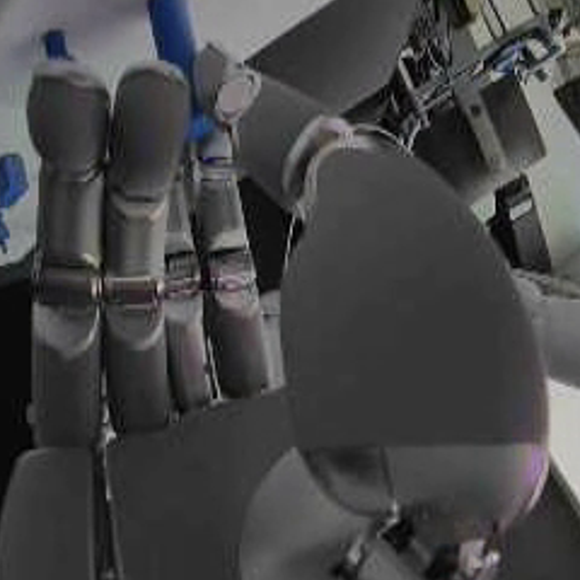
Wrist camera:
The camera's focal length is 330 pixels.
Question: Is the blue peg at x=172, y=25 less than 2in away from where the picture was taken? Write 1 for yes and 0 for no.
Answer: 0

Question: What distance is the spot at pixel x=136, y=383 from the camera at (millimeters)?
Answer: Its depth is about 83mm.

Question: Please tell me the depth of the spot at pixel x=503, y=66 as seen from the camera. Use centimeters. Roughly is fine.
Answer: The spot at pixel x=503, y=66 sits about 110cm away.

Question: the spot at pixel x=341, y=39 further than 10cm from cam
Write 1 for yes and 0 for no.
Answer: 1

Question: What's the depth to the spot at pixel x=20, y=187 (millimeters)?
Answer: Maybe 130mm.

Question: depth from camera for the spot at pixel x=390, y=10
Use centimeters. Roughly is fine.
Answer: Somewhere near 25cm.

